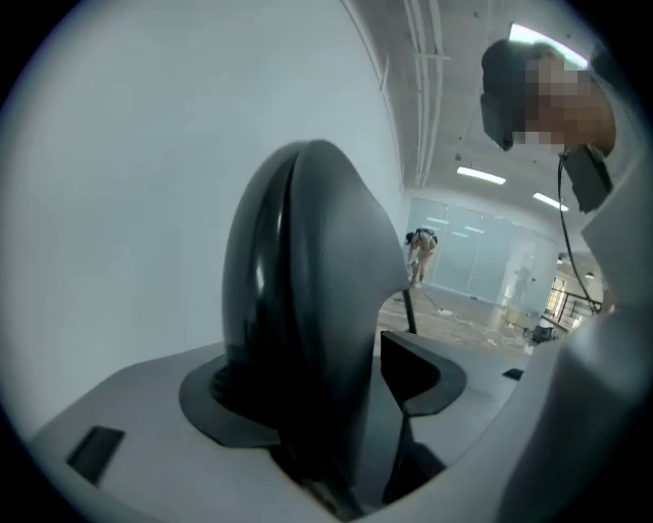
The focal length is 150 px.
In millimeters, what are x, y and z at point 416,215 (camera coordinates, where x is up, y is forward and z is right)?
(1198, 3610, 2411)

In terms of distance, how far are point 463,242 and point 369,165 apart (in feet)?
12.543

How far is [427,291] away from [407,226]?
5.970 feet

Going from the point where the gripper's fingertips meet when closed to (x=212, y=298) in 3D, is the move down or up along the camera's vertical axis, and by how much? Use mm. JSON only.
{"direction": "down", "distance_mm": 36}

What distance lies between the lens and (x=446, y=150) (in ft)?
8.673

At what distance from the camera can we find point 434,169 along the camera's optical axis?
3.238m

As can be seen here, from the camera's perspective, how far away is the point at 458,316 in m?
1.640

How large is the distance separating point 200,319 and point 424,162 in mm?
3787

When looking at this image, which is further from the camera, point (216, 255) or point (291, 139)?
point (291, 139)

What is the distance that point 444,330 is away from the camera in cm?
128.2

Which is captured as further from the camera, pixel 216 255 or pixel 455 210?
pixel 455 210

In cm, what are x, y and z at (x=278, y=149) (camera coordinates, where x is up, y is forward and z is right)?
(29.5, 34.9, -12.4)

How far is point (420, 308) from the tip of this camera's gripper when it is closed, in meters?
2.178

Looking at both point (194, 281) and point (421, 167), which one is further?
point (421, 167)

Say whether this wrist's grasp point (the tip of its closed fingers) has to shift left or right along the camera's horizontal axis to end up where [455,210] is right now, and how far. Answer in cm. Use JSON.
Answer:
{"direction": "right", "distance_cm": 333.6}

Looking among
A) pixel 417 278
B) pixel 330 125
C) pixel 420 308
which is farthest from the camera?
pixel 417 278

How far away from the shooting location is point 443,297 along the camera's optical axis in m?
2.459

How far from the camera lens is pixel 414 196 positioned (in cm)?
358.5

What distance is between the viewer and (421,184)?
3337mm

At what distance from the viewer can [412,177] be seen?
3.536m

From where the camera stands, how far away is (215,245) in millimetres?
294

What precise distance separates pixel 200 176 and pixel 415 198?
452.3cm

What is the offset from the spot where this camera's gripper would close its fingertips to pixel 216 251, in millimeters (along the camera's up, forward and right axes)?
(73, 190, -247)

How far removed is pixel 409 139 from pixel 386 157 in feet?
7.271

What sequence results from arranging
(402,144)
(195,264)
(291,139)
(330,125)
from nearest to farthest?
1. (195,264)
2. (291,139)
3. (330,125)
4. (402,144)

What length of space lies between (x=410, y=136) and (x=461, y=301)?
3.498 meters

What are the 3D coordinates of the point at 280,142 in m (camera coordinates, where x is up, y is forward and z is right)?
(0.316, 0.344, -0.119)
